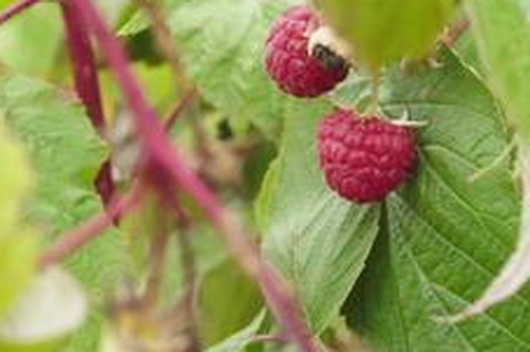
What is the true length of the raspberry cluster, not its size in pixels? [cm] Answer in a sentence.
I'd put the raspberry cluster at 4.1 cm.
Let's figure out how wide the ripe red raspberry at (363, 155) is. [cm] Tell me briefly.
1.9 cm, roughly.
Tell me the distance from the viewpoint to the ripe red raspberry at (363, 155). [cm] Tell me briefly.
Around 34.5 cm.
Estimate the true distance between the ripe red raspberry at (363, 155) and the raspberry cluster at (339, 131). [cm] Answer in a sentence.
My estimate is 0.7 cm.
